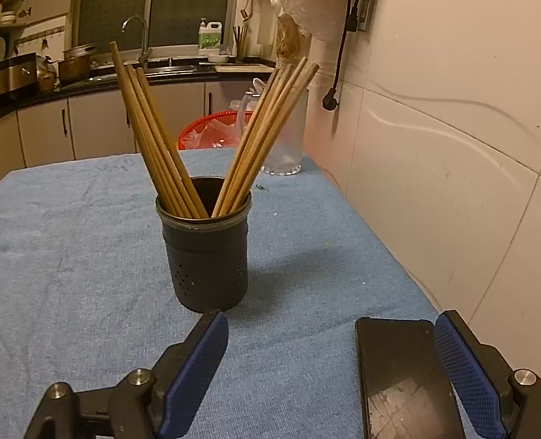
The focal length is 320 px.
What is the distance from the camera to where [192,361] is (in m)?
0.084

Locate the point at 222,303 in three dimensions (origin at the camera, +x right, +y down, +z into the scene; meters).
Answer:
(-0.044, 0.074, 0.273)

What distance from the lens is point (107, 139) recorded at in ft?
4.682

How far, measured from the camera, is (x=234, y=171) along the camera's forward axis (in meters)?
0.276

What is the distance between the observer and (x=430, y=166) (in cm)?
42.4

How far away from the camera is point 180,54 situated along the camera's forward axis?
1.793 meters

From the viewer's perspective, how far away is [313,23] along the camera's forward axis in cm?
63.4

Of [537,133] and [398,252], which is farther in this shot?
[398,252]

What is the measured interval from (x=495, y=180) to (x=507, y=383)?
329 mm

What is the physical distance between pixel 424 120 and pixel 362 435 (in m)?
0.430

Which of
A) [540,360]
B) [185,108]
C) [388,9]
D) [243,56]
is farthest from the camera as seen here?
[243,56]

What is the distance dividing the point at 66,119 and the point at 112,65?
1.948ft

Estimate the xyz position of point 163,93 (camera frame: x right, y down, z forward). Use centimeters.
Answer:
(-53.3, -59.6, 137.6)

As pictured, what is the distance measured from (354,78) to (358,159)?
0.615 ft

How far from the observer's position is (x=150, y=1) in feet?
5.202

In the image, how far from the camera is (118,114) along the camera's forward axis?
137.9 cm

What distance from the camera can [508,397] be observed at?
5.3 cm

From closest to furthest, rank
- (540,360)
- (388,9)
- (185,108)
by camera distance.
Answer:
(540,360) → (388,9) → (185,108)

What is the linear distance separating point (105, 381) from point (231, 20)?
6.839 ft

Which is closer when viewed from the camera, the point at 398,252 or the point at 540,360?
the point at 540,360

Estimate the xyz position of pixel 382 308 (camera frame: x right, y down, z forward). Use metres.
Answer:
(0.106, 0.087, 0.283)

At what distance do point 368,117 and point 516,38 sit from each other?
0.374 meters

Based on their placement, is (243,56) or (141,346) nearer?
(141,346)
